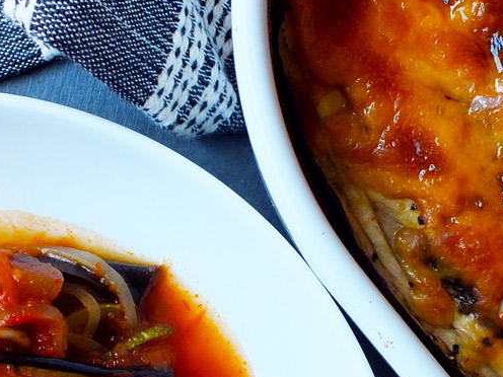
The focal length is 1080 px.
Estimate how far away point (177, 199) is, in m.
0.319
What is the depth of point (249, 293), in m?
0.323
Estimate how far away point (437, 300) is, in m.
0.260
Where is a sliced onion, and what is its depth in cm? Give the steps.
Position in the image: (104, 277)
Edge pixels: (56, 246), (137, 309)
Size in the image = √((137 − 56)² + (309 − 246)²) = 103 px
Actual size ≈ 3.1 cm
Distance from the camera = focal length × actual size / size in the image = 1080 × 3.1 / 103 = 32.5 cm
